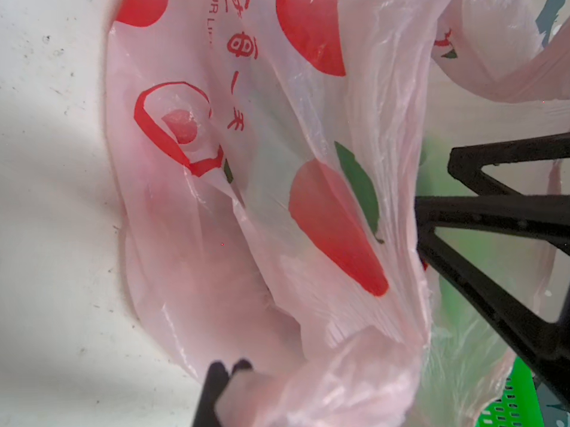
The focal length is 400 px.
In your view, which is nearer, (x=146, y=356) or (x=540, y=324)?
(x=540, y=324)

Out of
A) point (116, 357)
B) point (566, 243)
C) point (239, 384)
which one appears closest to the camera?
point (239, 384)

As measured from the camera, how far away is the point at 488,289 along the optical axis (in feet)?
0.55

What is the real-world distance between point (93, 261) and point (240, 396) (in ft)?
0.39

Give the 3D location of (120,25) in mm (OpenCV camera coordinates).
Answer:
(-88, -94, 195)

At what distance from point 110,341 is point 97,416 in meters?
0.03

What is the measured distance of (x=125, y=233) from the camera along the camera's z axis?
0.19 metres

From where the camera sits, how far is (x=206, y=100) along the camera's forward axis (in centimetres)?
18.7

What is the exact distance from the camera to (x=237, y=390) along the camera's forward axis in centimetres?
8.6

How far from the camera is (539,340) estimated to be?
0.517ft

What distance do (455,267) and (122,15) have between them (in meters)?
0.19

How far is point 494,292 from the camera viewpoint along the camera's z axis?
0.17 meters

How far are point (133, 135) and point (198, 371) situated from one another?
111 mm

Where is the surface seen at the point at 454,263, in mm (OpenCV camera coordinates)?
(65, 17, 175)

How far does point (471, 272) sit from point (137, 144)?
154 millimetres

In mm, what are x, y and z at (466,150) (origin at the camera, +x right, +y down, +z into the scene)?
(92, -32, 223)

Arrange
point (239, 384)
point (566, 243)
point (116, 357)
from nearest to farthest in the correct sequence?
1. point (239, 384)
2. point (566, 243)
3. point (116, 357)

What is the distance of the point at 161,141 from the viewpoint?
0.628ft

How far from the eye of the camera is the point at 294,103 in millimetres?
162

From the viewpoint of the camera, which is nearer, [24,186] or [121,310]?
[24,186]

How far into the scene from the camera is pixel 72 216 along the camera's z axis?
0.551 feet

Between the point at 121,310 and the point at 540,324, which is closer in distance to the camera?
the point at 540,324

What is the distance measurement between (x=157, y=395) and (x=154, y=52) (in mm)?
156
